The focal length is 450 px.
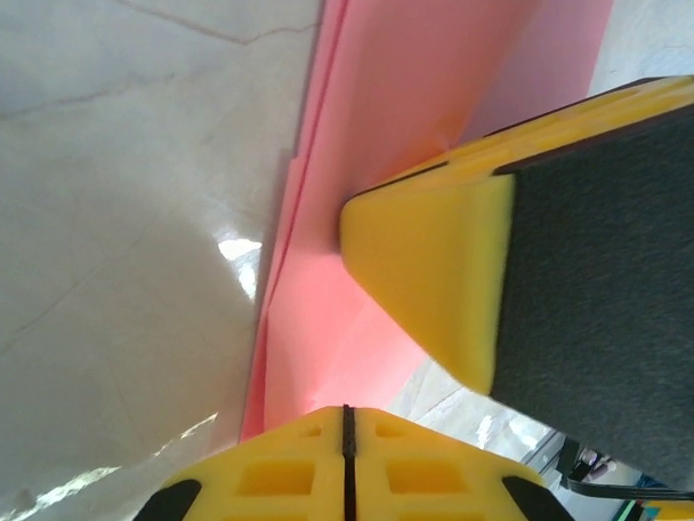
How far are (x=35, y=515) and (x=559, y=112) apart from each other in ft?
0.399

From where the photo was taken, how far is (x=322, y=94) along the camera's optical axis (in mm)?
79

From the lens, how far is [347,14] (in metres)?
0.076

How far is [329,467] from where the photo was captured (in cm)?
6.6

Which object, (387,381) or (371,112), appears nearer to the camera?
(371,112)

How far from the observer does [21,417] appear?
0.212 feet

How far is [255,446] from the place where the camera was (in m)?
0.073

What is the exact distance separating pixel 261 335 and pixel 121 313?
2.8cm

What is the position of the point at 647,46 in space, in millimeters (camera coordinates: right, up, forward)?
(110, 78, 163)

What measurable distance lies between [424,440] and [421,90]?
0.069 meters

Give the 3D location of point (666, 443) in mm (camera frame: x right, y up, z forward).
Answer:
(45, -26, 63)

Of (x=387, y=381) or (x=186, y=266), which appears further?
(x=387, y=381)

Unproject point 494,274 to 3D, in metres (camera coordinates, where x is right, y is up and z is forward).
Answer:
(0.020, -0.002, 0.062)

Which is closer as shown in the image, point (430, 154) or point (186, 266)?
point (186, 266)

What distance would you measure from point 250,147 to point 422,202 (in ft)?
0.097

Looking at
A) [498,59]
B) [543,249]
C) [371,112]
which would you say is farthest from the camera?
[498,59]

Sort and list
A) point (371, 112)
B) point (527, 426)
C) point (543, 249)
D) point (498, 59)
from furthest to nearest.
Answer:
point (527, 426) > point (498, 59) > point (371, 112) > point (543, 249)

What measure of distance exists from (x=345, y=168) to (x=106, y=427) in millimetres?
63

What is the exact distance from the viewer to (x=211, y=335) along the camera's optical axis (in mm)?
82

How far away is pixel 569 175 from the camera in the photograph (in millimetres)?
54

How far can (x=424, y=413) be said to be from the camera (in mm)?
148

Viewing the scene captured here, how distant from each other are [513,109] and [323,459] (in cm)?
10.0

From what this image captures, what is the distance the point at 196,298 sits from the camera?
0.077m
